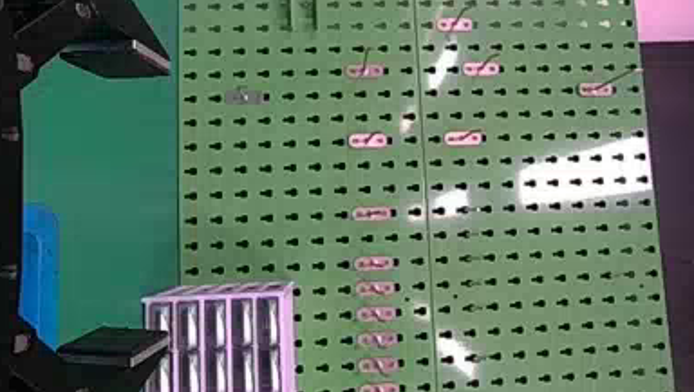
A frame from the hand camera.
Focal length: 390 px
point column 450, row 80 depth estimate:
0.835m.
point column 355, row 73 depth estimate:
0.829m.
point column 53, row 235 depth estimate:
0.278m.
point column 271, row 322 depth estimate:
0.608m.
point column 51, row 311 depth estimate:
0.274m.
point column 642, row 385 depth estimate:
0.791m.
